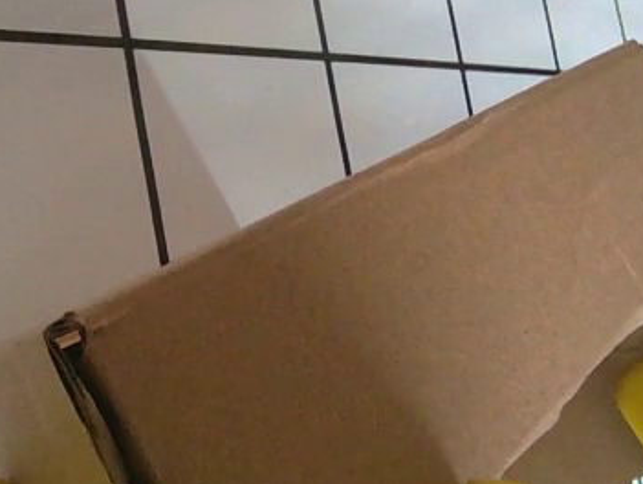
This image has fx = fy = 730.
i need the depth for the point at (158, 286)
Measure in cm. Maybe 7.5 centimeters.
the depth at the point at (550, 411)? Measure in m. About 0.113 meters from the camera.
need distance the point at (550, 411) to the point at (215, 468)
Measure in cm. About 5.9 centimeters, straight-line.
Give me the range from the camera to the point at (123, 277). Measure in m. Somewhere near 0.235 meters.
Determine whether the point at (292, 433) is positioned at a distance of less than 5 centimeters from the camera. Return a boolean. False
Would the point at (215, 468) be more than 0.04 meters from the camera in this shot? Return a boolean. True
